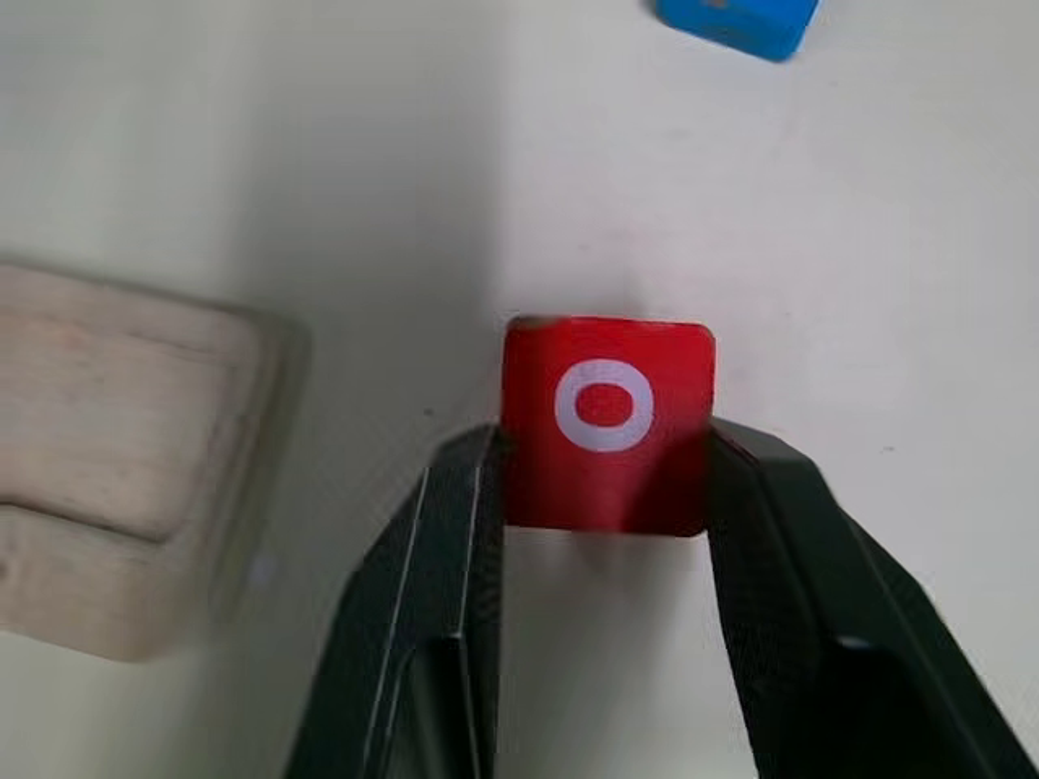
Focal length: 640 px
Camera-relative depth: does the blue block located at [763, 28] move closer or farther to get to the red block located at [607, 398]? Closer
Pretend the robot grabs the wooden tray located at [135, 393] and brings it to the blue block located at [763, 28]. Does the gripper carry it left or right in the frame? Right
Which way across the photo must the red block located at [607, 398] be dragged so that it reaches the wooden tray located at [135, 393]? Answer right or left. Left
With an aperture of 2 inches, is the gripper too narrow for the red block located at [607, 398]? Return a boolean. False
